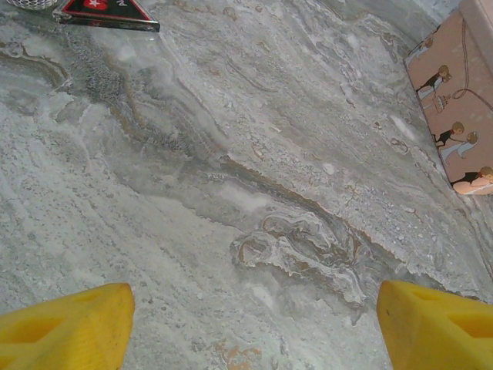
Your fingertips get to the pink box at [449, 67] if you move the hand 194 millimetres to the right, 49 millimetres up and 253 millimetres forward.
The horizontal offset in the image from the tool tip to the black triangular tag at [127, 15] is 95 millimetres to the left.
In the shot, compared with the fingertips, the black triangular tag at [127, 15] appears higher.
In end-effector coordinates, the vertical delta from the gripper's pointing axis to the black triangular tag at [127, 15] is 90 millimetres up.
